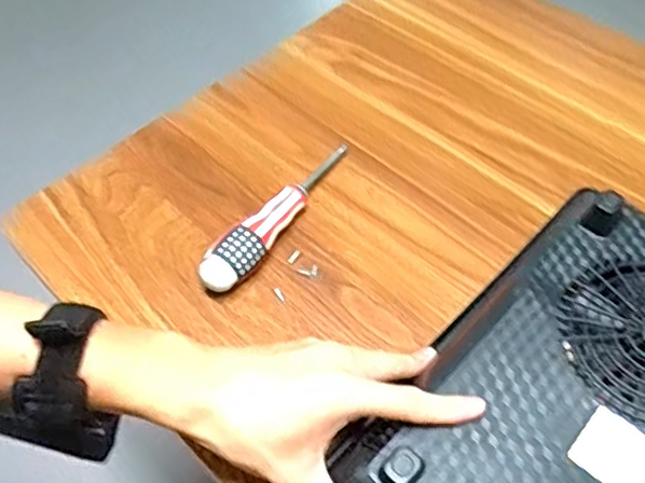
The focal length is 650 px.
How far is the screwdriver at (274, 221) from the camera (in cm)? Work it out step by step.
Edges: (346, 145), (204, 287)
True size across the line of sight ≈ 16.5 cm
Apparent size = √((346 - 204)² + (287 - 145)²) = 201 px
Depth = focal length × true size / apparent size = 650 × 16.5 / 201 = 53.4 cm
